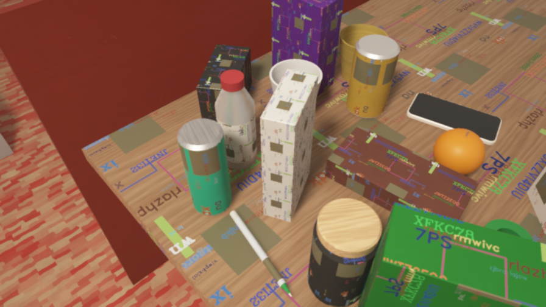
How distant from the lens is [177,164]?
2.014ft

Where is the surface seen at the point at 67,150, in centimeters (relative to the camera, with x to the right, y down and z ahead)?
(-44.3, -0.6, 88.4)

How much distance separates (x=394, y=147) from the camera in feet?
1.913

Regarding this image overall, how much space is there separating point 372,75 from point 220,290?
0.375m

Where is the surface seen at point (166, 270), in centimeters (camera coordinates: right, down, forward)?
(-35.5, 39.2, 136.5)

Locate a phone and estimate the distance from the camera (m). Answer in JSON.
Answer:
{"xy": [454, 117], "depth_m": 0.671}

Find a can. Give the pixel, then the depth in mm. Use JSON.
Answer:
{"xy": [205, 165], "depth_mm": 472}

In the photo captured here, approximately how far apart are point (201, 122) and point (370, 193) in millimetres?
247

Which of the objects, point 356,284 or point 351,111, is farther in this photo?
point 351,111

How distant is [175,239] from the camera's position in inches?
20.68

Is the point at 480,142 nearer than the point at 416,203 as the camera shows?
No

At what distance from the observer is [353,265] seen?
1.272ft

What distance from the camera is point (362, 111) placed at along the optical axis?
26.31 inches

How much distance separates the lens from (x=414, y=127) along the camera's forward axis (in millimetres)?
668

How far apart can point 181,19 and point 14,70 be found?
347mm

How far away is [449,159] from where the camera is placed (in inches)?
22.17

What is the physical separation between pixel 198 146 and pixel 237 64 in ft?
0.823

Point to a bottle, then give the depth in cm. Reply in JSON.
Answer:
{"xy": [237, 120], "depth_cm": 53.5}

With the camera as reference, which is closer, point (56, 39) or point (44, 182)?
point (56, 39)

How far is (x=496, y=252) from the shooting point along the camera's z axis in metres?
0.296

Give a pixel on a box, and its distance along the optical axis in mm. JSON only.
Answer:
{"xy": [398, 175], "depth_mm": 547}
